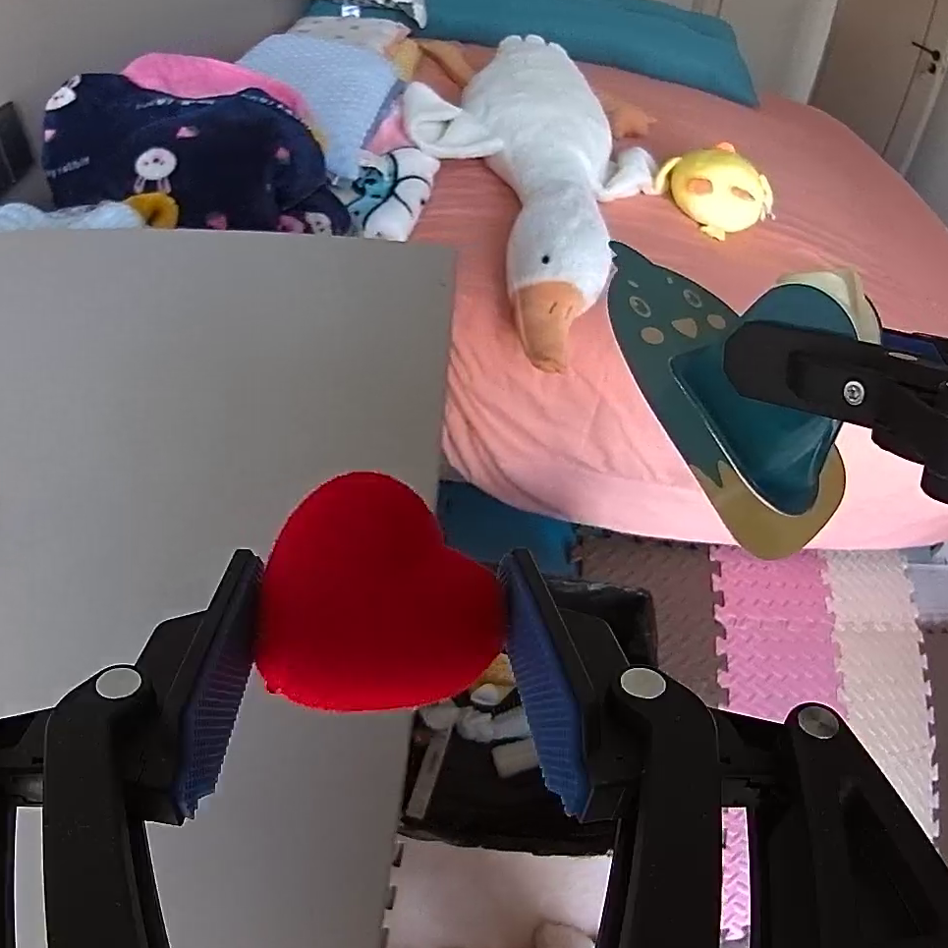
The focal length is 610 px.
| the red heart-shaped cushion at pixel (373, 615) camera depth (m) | 0.10 |
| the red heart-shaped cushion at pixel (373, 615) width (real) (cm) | 4 |
